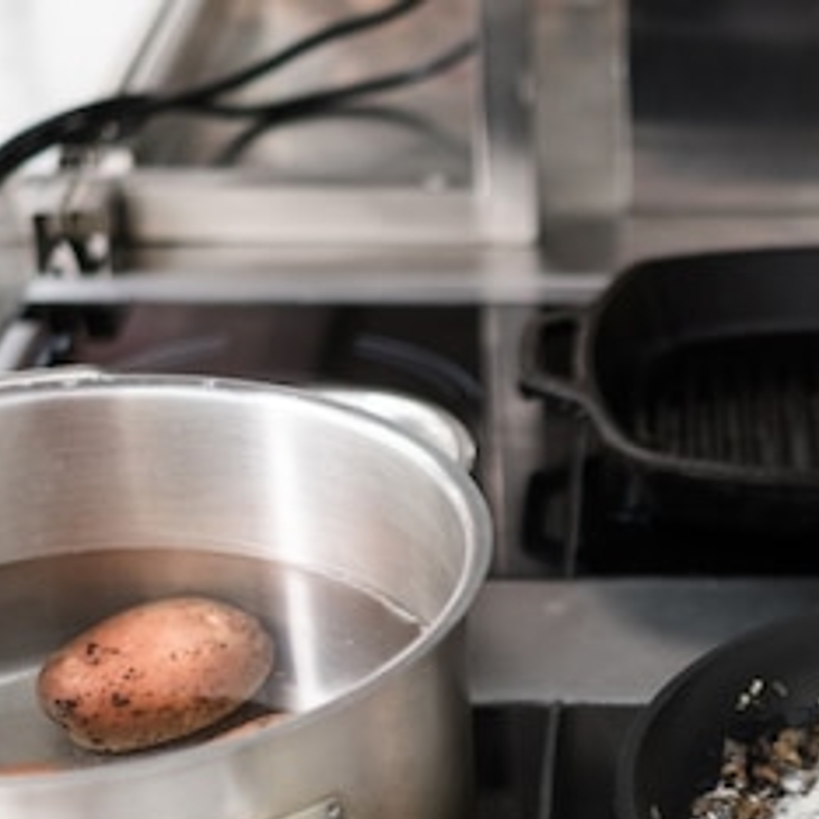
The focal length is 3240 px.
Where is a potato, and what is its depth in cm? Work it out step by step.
Location: (155, 673)
Edges: (40, 705), (271, 638)
Size in pixels = √((271 - 40)² + (705 - 638)²) = 241 px
True size ≈ 8.4 cm
Depth = focal length × true size / size in pixels = 3240 × 8.4 / 241 = 112.9 cm
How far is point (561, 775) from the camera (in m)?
1.236
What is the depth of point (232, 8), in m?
1.967
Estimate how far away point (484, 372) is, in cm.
156.8
